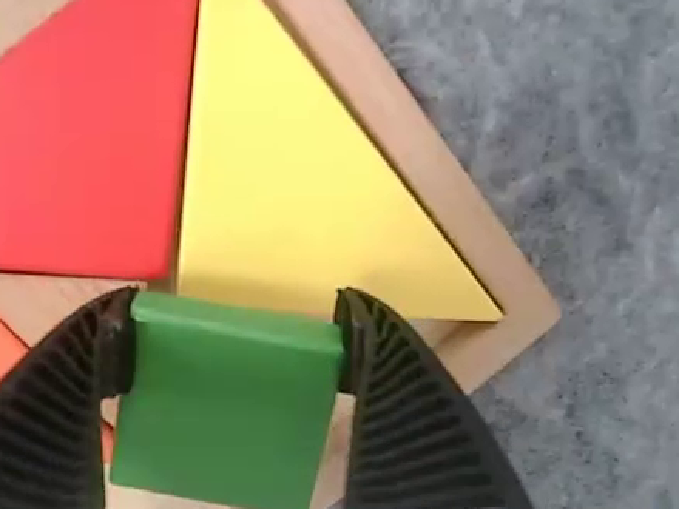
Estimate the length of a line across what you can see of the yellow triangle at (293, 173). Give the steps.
Physical size ≈ 4.4 cm
Edge pixels: (177, 264), (359, 123)
Apparent size = sqrt((359 - 177)^2 + (264 - 123)^2) = 230 px
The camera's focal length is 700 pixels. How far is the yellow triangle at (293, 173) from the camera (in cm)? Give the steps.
Distance = focal length * physical size / apparent size = 700 * 4.4 / 230 = 13.4 cm
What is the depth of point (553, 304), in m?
0.148
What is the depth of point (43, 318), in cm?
13.0
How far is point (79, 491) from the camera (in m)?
0.084
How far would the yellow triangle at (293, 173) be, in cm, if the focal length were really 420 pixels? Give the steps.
Distance = focal length * physical size / apparent size = 420 * 4.4 / 230 = 8.0 cm
